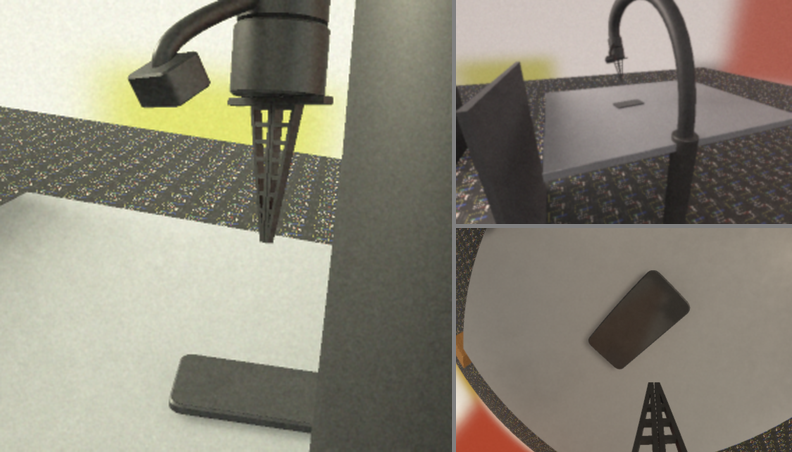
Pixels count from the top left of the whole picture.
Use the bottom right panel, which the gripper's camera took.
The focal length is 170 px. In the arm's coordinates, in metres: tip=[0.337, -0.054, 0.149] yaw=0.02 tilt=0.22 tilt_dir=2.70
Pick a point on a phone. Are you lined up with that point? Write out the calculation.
Phone: pixel (639, 319)
Where the gripper would land: (664, 334)
Gap right in the picture: about -0.033 m
Gap up in the picture: about 0.022 m
Picture right, in the arm's axes = (cos(yaw), sin(yaw)) = (cos(0.02), sin(0.02)) = (1.000, 0.020)
Picture up, in the arm's axes = (-sin(yaw), cos(yaw)) = (-0.020, 1.000)
Move = gap right * picture right + gap up * picture up = -0.033 * (1.000, 0.020) + 0.022 * (-0.020, 1.000) = (-0.033, 0.021) m
Target = tip + move = (0.337, -0.054) + (-0.033, 0.021) = (0.304, -0.033) m
Distance to move = sqrt((-0.033)^2 + 0.021^2) = 0.039 m
Lined up (within 0.02 m)? 0.039 >= 0.02, so no
